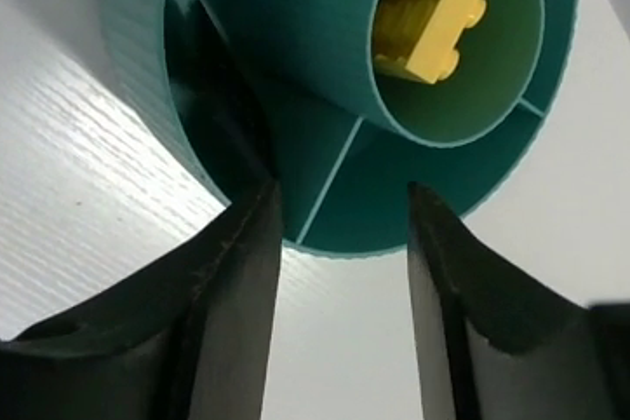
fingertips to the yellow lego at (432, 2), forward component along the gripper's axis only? 6 cm
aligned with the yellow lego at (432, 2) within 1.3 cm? No
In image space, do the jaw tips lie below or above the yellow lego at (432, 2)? Below
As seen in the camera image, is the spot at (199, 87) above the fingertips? Yes
